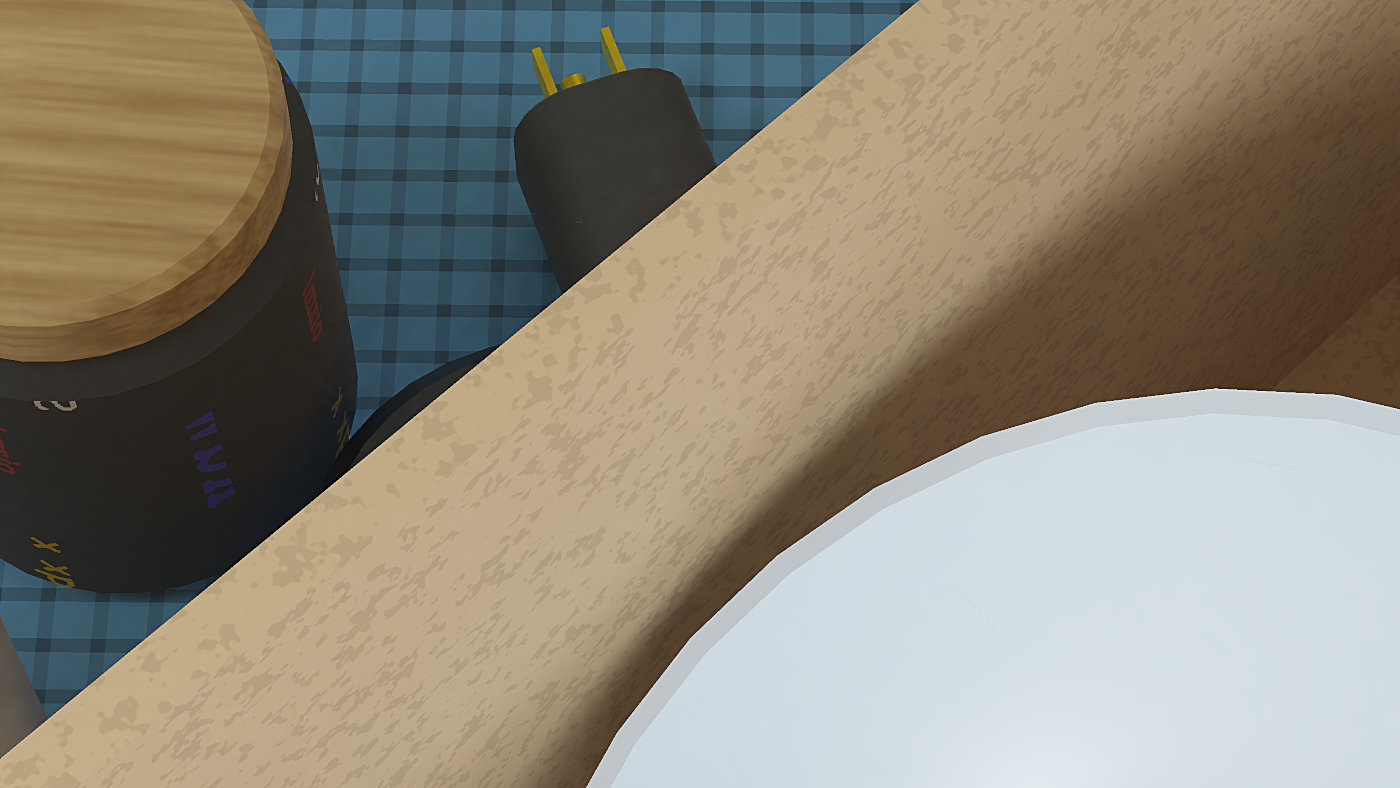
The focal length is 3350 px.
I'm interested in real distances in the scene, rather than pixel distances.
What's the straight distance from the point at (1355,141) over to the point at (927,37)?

16.7 cm

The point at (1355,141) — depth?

50.7 cm

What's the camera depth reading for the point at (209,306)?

50.0 cm

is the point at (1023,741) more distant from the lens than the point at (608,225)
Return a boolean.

false

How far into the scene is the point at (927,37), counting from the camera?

35.8 cm

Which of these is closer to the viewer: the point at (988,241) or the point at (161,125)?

the point at (988,241)

